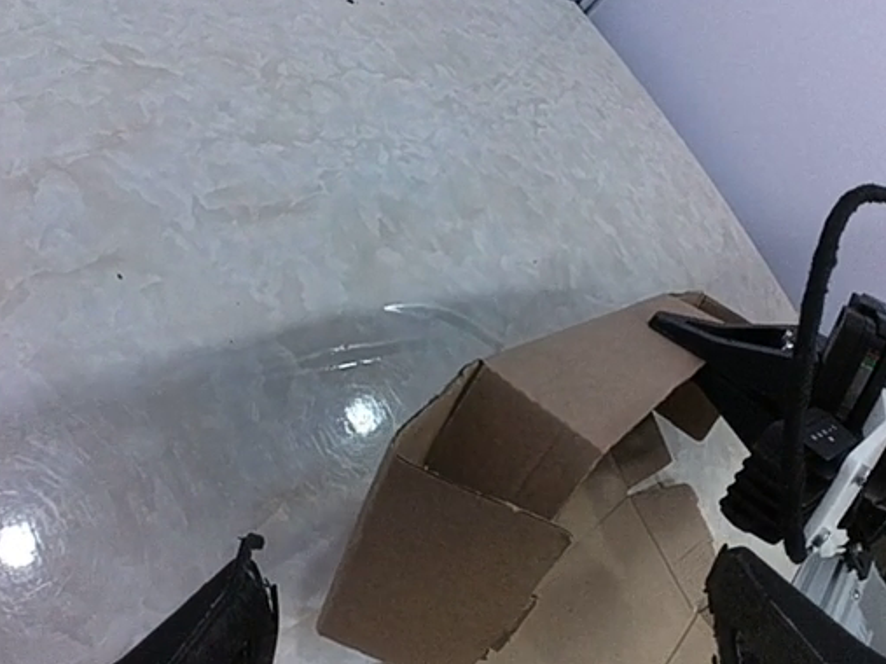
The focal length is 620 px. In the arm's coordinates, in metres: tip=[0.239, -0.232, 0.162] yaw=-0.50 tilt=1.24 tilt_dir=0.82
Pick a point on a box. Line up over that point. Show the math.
Box: pixel (474, 502)
Going straight down, the gripper lands at: (248, 645)
Error right in the picture ≈ 0.023 m
Error up in the picture ≈ 0.033 m
Picture right, in the arm's axes = (cos(yaw), sin(yaw)) = (cos(-0.50), sin(-0.50)) = (0.878, -0.479)
Picture up, in the arm's axes = (-sin(yaw), cos(yaw)) = (0.479, 0.878)
Move = error right * picture right + error up * picture up = 0.023 * (0.878, -0.479) + 0.033 * (0.479, 0.878) = (0.036, 0.018) m
Goal = tip + move = (0.239, -0.232) + (0.036, 0.018) = (0.275, -0.214) m
Distance to move = sqrt(0.036^2 + 0.018^2) = 0.040 m
Lined up to begin with (within 0.02 m)? 0.040 >= 0.02, so no
